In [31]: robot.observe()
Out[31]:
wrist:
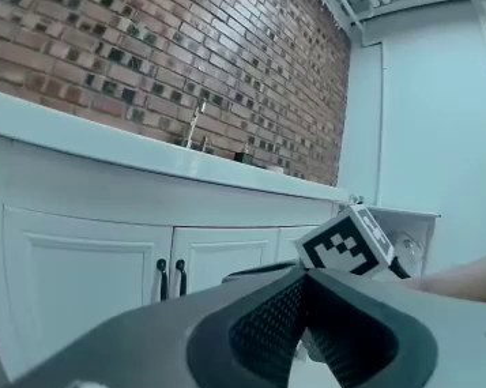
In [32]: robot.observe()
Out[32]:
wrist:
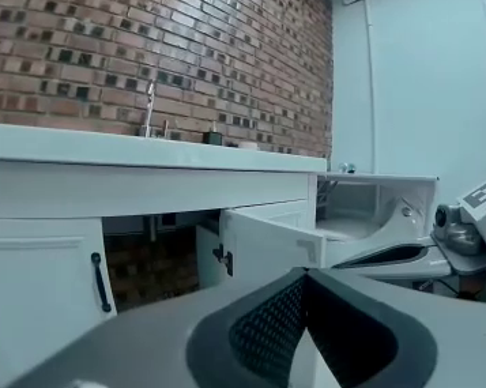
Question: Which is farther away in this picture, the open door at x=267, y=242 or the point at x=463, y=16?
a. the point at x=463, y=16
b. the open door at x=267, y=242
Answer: a

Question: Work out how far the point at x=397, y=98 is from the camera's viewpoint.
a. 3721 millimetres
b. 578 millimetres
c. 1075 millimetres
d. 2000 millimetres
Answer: c

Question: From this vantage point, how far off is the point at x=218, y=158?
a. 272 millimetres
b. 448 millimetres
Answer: b

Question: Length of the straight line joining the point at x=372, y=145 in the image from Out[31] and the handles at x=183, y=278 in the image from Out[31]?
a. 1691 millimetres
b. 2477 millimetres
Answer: a

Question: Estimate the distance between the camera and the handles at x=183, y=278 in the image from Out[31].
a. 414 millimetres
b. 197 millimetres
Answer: a

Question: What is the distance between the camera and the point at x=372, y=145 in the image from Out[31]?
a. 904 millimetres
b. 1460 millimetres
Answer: b

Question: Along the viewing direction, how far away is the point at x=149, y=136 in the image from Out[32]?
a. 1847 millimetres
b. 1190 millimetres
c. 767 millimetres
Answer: c

